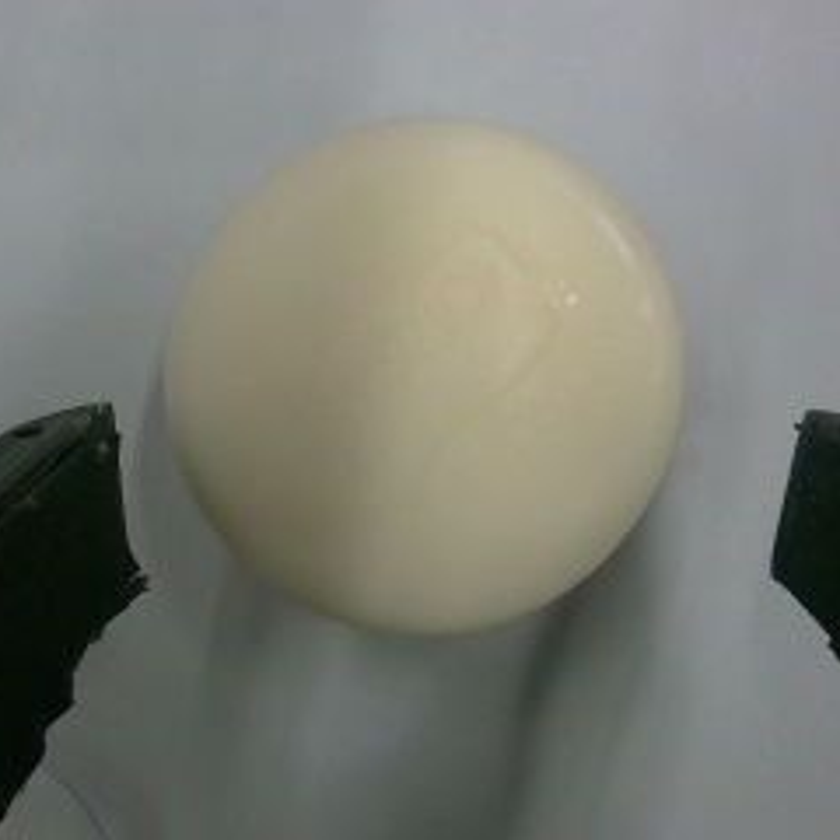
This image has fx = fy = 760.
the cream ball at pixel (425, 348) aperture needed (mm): 64
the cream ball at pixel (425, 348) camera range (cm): 9
